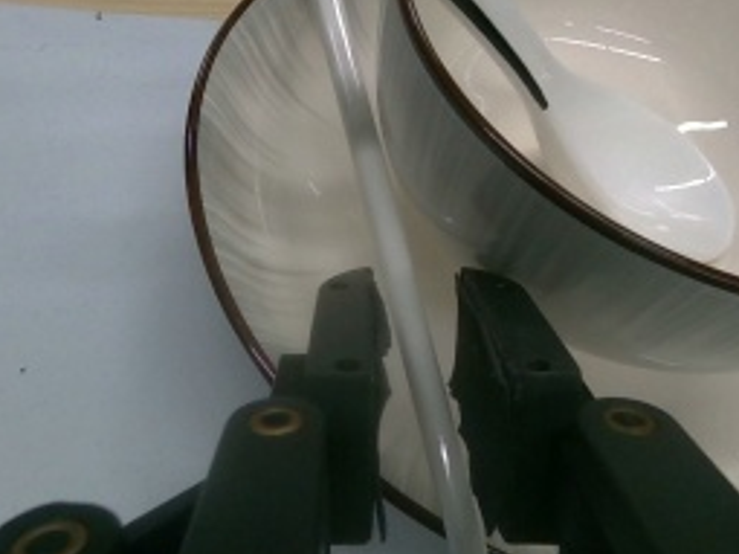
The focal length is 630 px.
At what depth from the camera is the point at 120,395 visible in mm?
128

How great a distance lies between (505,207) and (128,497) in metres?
0.090

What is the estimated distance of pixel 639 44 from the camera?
0.491ft

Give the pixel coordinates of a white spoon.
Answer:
(627,155)

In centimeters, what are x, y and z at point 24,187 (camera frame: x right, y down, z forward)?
(-8.1, -2.1, 14.6)

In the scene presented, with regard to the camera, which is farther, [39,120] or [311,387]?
[39,120]

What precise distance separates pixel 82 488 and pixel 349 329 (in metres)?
0.070

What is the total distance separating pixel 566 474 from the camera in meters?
0.069

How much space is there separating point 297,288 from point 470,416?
0.195 ft

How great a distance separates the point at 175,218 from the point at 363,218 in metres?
0.045

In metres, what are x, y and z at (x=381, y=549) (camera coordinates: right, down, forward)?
(0.002, 0.055, 0.125)

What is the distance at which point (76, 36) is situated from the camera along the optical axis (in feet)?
0.563

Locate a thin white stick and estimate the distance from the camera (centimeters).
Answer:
(381, 198), 11.5 centimeters

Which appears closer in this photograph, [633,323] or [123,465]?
[633,323]

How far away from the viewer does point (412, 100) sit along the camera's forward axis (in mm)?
96

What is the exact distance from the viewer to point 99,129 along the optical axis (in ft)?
0.520

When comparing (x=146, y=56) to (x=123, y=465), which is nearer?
(x=123, y=465)

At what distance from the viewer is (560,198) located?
3.19 inches

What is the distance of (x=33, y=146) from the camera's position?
152 mm
